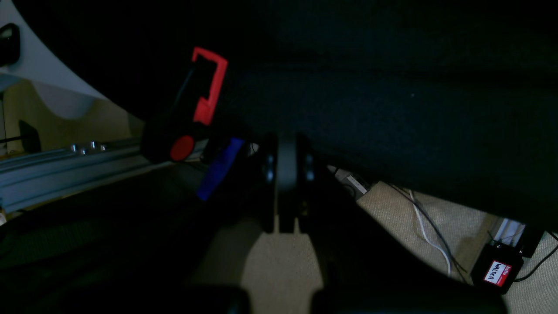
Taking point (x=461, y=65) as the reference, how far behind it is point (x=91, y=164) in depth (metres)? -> 0.319m
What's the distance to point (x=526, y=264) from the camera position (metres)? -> 0.710m
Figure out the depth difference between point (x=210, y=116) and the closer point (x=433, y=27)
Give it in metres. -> 0.082m
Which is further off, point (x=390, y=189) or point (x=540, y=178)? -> Point (x=390, y=189)
